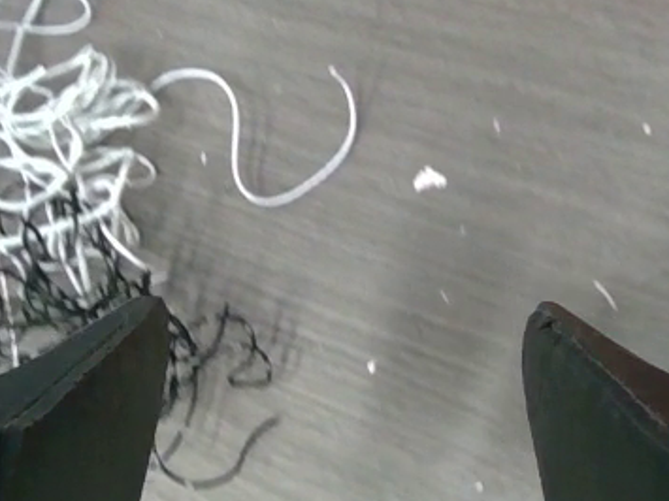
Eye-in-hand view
Tell me the distance between the camera and the surface at (106, 387).
11.7 cm
Tell me the distance between the camera and the surface at (338, 38).
27.5 cm
Tell me the distance between the camera and the surface at (294, 388).
27.5 cm
